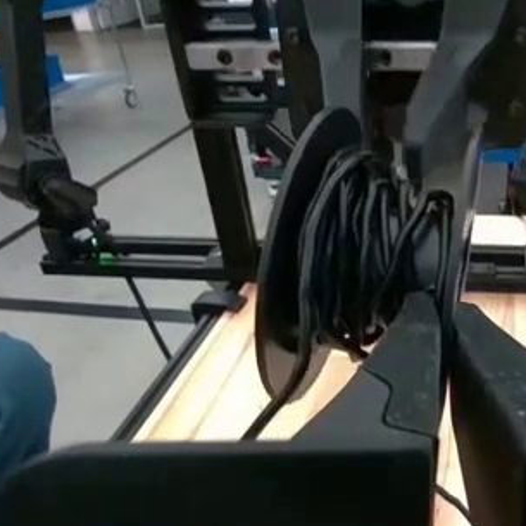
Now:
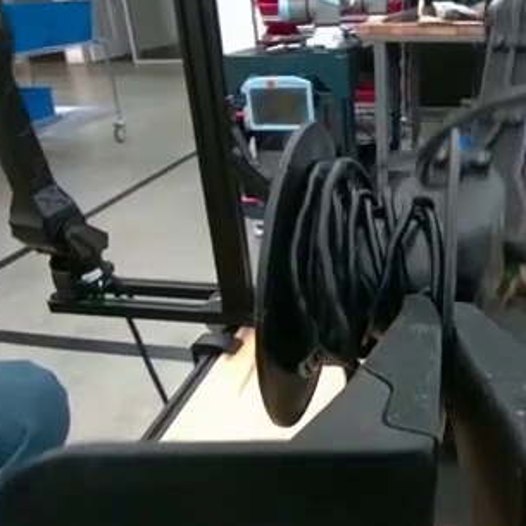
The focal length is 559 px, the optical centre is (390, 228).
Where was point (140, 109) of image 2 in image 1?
[150, 74]
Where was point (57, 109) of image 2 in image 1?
[66, 77]
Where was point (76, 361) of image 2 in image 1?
[87, 326]
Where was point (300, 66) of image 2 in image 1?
hidden
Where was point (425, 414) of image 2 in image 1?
on the gripper
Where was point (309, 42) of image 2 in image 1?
out of view
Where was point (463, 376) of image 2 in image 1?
on the gripper
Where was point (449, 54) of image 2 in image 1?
out of view
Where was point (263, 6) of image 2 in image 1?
out of view
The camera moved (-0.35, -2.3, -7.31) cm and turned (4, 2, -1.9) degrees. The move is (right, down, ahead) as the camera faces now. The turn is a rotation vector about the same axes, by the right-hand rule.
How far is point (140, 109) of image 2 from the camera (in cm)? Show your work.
In image 1: (150, 74)
Lens distortion: small
Corrected for the turn = (150, 74) rotated by (-4, -2, 1.9) degrees = (136, 105)
Parallax in x = 136 - 140 = -4 px, too small to triangulate
Estimated depth ≈ 509.8 cm
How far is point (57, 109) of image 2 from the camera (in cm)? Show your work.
In image 1: (66, 77)
Lens distortion: small
Corrected for the turn = (66, 77) rotated by (-4, -2, 1.9) degrees = (50, 105)
Parallax in x = 50 - 57 = -7 px, too small to triangulate
Estimated depth ≈ 414.9 cm
